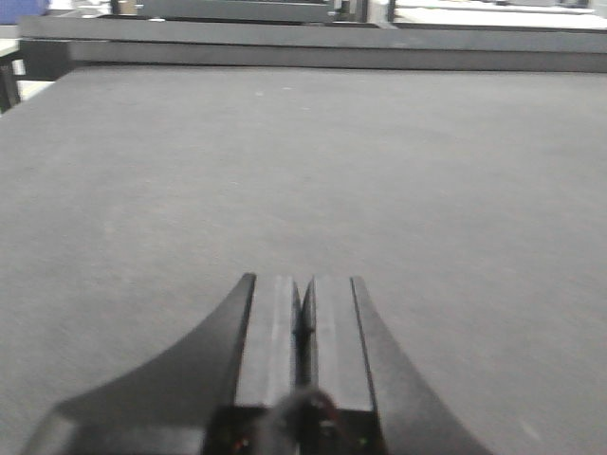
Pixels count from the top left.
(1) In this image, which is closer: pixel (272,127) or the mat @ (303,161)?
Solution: mat @ (303,161)
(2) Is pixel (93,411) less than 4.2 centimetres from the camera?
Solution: nope
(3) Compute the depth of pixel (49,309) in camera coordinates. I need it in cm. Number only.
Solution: 29.3
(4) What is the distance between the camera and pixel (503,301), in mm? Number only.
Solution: 313
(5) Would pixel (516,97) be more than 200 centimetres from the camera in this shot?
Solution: nope
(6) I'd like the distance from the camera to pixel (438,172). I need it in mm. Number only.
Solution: 518
